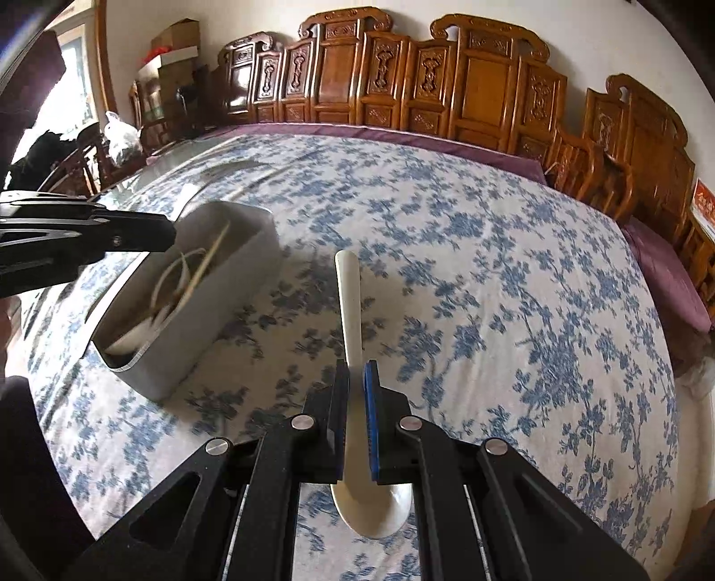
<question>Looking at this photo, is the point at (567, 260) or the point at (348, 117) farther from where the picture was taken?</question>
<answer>the point at (348, 117)</answer>
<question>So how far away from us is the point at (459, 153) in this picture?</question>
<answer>84.3 cm</answer>
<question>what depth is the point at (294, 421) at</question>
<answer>7.8 cm</answer>
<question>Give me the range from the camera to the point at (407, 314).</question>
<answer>23.7 cm</answer>
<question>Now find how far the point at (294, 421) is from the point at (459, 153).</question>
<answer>103.4 cm</answer>
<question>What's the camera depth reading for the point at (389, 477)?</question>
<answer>6.6 cm</answer>
